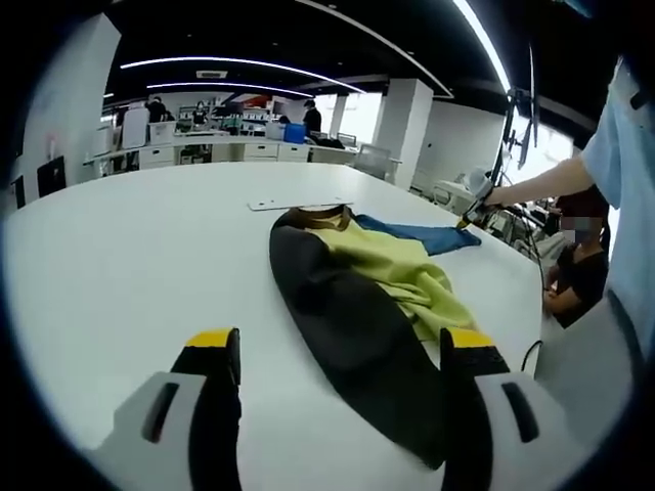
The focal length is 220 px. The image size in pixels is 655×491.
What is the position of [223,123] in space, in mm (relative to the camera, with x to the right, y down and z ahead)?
(-2971, -3038, 4468)

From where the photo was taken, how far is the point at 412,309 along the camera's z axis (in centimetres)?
22.3

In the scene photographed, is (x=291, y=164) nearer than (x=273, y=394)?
No

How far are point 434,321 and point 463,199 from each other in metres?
2.37

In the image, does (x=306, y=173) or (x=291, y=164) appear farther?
(x=291, y=164)

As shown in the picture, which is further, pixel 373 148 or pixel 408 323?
pixel 373 148

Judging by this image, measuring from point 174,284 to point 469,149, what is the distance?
5296 mm

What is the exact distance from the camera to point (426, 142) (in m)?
4.61

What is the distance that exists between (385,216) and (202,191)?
0.50 metres

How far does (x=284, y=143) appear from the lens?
7.368 feet

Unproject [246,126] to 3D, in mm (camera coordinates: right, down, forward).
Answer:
(-2440, -3028, 4830)

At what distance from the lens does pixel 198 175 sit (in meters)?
0.62

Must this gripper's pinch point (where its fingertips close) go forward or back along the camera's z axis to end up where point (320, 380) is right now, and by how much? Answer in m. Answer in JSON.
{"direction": "forward", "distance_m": 0.034}

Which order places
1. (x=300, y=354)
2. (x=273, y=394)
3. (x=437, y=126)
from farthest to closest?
(x=437, y=126), (x=300, y=354), (x=273, y=394)

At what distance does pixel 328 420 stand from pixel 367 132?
590.2cm

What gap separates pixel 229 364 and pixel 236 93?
7.15m

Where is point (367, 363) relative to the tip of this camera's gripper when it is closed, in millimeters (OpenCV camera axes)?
(30, 60, 44)

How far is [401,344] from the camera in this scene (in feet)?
0.62

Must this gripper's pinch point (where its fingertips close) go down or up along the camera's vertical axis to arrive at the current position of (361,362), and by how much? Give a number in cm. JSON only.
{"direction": "down", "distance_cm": 5.8}

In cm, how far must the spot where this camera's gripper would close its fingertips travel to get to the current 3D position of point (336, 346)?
7.1

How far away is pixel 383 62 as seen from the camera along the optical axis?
3.22 m

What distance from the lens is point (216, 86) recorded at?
14.233 ft

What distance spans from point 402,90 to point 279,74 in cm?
359.0

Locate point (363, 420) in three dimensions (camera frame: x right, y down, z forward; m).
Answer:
(0.021, 0.146, 0.127)

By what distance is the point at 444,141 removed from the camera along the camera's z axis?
4272mm

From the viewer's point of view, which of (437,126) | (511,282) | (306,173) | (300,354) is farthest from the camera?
(437,126)

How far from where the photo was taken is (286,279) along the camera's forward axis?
242 mm
